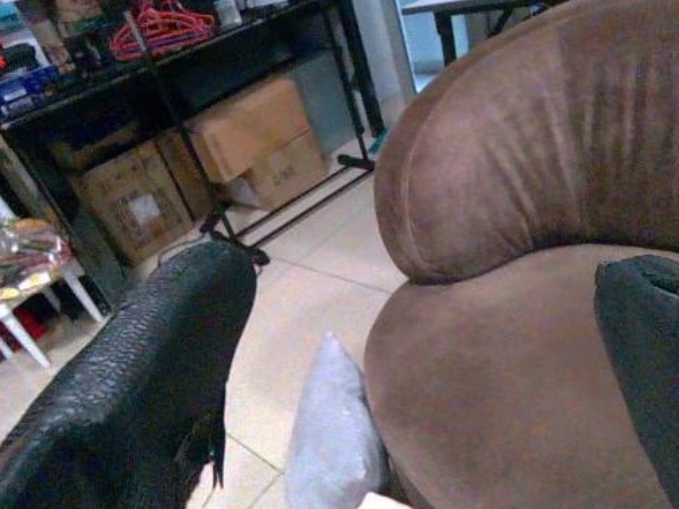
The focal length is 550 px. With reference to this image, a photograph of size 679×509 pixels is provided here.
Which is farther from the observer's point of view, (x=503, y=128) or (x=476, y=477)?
(x=503, y=128)

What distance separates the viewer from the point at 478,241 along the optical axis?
2.729ft

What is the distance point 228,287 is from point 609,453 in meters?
0.550

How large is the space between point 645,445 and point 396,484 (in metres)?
0.649

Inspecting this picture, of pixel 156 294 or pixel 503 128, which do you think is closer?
pixel 156 294

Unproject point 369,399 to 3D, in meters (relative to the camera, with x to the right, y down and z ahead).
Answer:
(0.042, 0.197, 0.753)

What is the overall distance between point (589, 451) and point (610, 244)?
397 millimetres

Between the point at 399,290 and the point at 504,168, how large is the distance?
0.259m

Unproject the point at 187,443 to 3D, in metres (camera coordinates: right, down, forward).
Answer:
(-0.020, 0.026, 0.077)

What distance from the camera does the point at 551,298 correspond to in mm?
731

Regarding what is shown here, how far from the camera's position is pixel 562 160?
792 millimetres

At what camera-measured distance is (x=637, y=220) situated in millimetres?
772

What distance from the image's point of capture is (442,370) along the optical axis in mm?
687

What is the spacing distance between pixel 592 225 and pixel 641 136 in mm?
157

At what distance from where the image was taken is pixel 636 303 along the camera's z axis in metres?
0.084

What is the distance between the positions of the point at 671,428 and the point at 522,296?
0.710 meters

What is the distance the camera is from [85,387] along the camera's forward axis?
0.206ft

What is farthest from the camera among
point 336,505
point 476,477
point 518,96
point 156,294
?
point 518,96

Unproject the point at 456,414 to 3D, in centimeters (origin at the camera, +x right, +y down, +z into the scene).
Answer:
(13.5, 18.5, 63.3)

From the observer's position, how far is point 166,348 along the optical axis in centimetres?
7.0

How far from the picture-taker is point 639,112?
0.717 metres

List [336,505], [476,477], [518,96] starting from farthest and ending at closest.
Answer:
[518,96]
[336,505]
[476,477]
